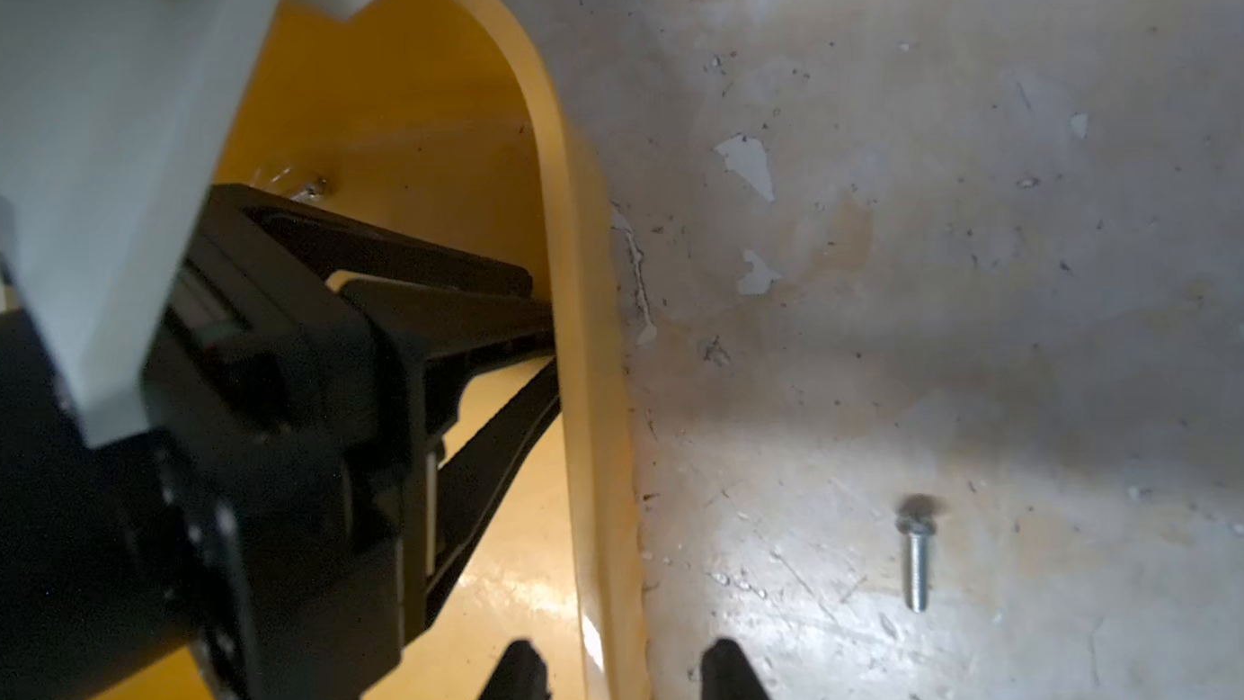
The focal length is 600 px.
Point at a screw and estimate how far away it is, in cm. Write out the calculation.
Location: (916, 527)
Edge pixels: (915, 514), (915, 611)
Apparent size = 611 − 514 = 97 px
True size ≈ 2.4 cm
Depth = focal length × true size ÷ apparent size = 600 × 2.4 ÷ 97 = 14.8 cm
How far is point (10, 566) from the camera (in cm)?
6.7
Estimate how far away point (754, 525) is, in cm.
16.8
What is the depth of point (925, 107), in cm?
15.2
